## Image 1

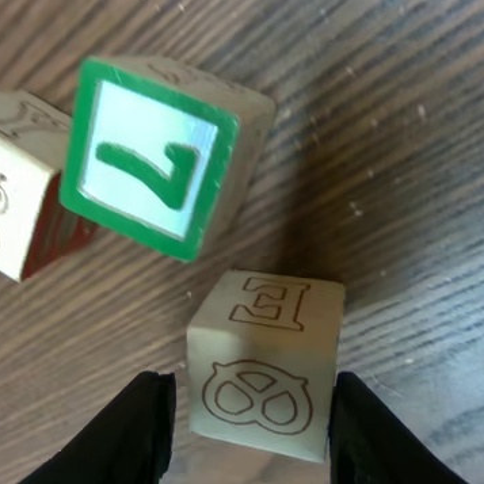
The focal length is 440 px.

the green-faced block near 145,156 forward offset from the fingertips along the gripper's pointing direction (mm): 6
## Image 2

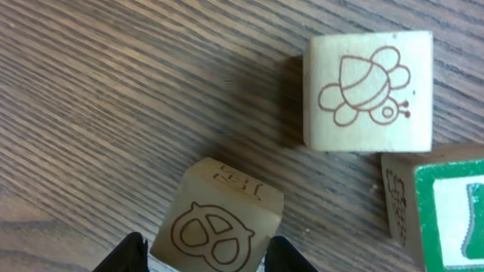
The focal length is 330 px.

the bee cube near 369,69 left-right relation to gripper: right
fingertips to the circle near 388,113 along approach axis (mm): 5
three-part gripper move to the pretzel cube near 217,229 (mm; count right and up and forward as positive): (+1, +10, -2)
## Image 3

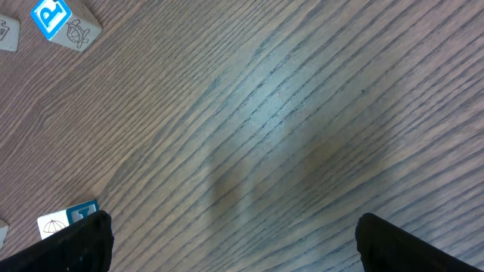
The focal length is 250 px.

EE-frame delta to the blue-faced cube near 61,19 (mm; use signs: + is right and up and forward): (-139, +75, +136)
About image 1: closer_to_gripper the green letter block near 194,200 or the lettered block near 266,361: lettered block
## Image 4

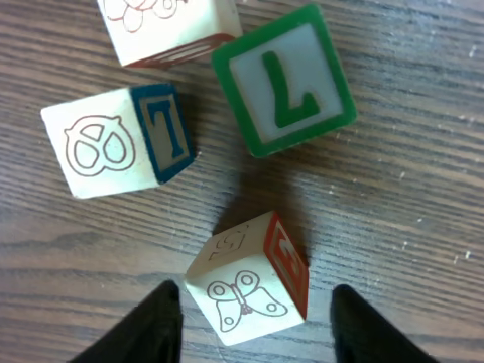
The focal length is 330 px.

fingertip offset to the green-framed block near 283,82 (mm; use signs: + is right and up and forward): (+5, +60, +11)
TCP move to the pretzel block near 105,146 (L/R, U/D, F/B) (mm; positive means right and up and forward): (-46, +41, +17)
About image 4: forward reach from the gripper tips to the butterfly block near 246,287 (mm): 6
